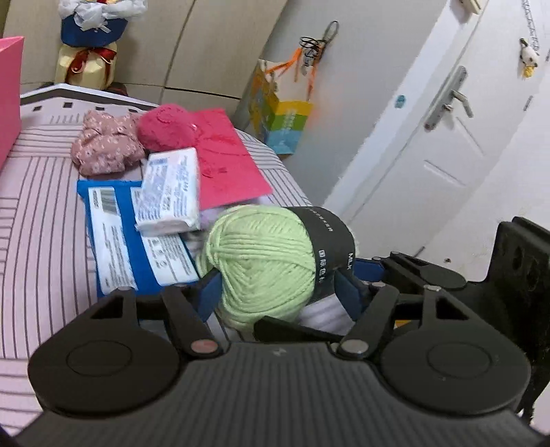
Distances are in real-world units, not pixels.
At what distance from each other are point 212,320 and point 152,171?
0.391ft

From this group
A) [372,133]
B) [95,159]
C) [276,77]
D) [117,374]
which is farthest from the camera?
[276,77]

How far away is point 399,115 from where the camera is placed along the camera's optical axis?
21.49 inches

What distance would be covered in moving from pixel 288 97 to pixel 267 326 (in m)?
0.62

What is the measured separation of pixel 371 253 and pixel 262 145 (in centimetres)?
81.0

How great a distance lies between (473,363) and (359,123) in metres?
0.62

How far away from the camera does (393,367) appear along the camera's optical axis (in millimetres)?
48

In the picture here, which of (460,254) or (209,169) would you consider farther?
(460,254)

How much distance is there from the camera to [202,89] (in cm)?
92.3

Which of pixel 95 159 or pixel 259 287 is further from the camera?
pixel 95 159

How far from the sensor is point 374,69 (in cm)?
53.5

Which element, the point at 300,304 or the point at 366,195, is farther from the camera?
the point at 366,195

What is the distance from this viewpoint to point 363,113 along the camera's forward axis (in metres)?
0.57

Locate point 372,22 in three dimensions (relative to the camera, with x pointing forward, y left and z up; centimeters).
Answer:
(51.9, -25.8, 51.5)

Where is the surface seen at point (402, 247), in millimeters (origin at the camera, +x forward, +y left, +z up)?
(1146, -610, -171)

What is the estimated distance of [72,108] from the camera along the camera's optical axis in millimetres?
250

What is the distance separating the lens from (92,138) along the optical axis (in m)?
0.18

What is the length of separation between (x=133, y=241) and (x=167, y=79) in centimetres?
89.8

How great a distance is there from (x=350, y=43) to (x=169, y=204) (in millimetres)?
695

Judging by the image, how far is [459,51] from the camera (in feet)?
1.44

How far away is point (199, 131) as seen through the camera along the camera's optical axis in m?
0.27

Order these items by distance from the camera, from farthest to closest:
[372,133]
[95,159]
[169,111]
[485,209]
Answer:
[485,209]
[372,133]
[169,111]
[95,159]

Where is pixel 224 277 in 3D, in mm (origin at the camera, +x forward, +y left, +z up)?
(138, 29, -36)
